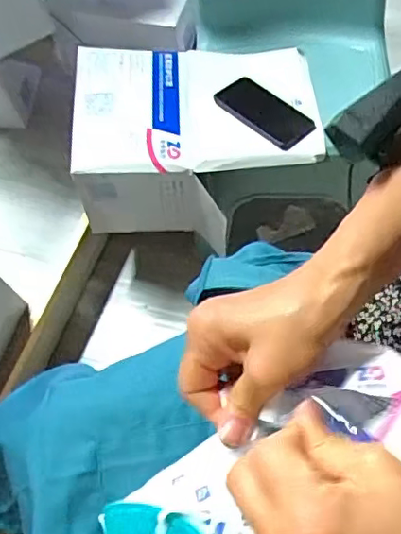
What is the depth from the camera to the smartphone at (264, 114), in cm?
87.7
